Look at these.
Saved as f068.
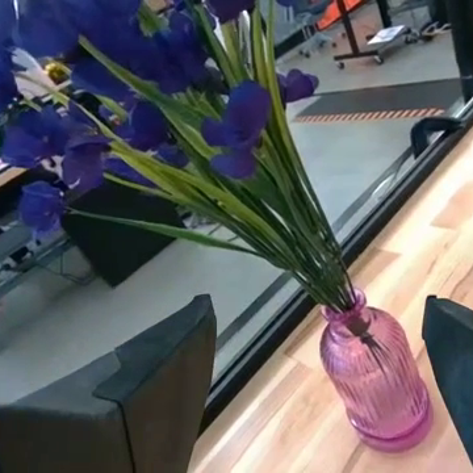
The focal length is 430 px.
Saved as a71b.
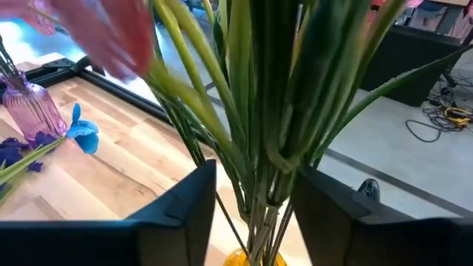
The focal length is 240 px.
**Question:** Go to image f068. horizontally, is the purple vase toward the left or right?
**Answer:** right

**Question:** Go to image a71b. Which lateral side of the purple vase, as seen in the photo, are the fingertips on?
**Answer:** right

